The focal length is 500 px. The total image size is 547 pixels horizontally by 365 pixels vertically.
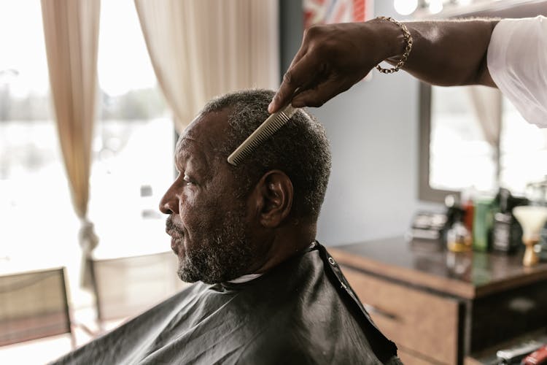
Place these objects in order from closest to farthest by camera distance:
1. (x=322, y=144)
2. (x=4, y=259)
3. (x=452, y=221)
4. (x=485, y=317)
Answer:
(x=322, y=144) < (x=485, y=317) < (x=452, y=221) < (x=4, y=259)

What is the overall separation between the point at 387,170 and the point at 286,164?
77.6 inches

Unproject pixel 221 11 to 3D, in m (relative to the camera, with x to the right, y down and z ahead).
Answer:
(-0.36, -1.19, 3.49)

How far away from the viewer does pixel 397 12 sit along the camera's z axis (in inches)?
109

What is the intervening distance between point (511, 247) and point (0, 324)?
2.18 meters

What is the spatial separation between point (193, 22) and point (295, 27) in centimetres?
74

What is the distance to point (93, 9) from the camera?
3.03m

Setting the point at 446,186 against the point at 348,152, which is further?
the point at 348,152

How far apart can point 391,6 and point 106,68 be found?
180cm

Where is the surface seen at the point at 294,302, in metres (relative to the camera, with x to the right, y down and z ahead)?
(0.04, 0.24, 1.01)

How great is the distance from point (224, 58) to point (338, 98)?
0.87 metres

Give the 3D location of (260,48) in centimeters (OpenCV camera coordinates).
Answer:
(-9, -98, 367)

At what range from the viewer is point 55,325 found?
224cm

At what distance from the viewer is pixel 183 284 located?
3279mm

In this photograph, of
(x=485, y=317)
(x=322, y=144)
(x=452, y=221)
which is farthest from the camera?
(x=452, y=221)

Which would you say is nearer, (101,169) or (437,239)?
(437,239)

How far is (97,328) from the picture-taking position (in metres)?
2.56

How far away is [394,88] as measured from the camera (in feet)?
9.35

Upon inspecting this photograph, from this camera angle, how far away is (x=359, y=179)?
3121 millimetres

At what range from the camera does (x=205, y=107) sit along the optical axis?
1141mm

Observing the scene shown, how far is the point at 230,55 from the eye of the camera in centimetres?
355

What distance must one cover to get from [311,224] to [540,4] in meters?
1.60
